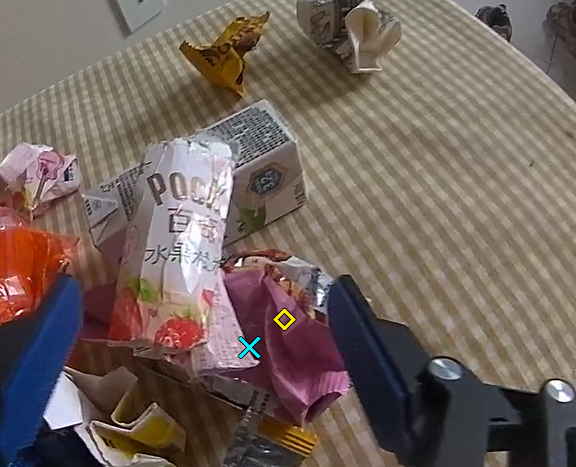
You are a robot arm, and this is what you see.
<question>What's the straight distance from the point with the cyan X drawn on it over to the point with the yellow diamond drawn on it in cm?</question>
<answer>My estimate is 2.3 cm.</answer>
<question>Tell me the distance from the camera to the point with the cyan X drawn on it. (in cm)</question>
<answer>Somewhere near 16.3 cm.</answer>
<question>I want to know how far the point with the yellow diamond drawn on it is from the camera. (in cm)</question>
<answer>Roughly 15.1 cm.</answer>
